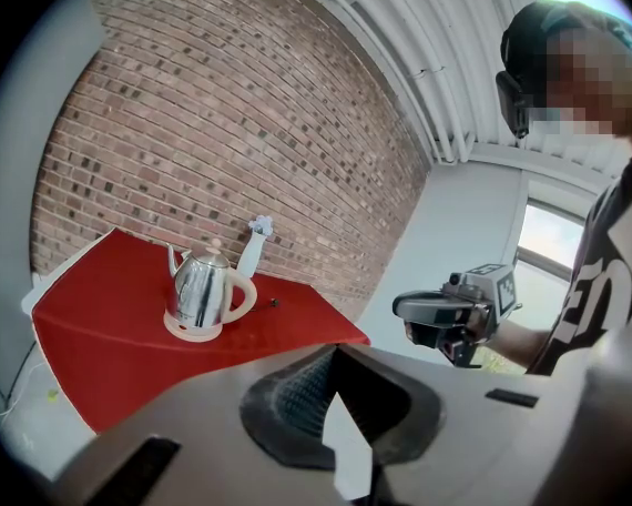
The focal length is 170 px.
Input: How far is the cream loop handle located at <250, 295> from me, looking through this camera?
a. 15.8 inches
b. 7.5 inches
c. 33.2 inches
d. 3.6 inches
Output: a. 15.8 inches
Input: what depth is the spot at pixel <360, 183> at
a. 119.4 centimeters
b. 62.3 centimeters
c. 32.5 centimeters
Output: a. 119.4 centimeters
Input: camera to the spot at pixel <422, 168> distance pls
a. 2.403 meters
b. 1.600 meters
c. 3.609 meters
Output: b. 1.600 meters
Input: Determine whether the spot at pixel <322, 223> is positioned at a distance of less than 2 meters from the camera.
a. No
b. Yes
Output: b. Yes
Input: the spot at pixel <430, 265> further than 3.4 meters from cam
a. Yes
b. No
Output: b. No
